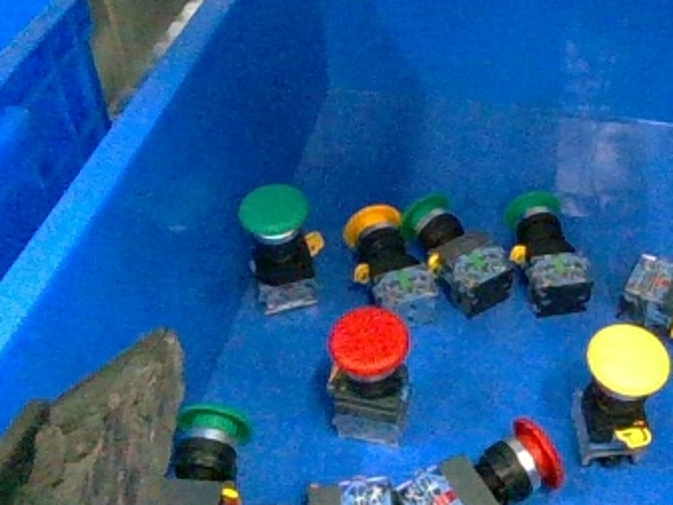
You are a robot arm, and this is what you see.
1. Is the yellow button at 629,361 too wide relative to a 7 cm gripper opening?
no
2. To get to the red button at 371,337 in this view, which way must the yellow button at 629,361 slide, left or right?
left
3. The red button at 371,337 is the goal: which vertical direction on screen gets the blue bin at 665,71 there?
down
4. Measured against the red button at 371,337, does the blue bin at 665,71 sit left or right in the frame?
right
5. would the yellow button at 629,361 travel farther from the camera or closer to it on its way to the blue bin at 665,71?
farther
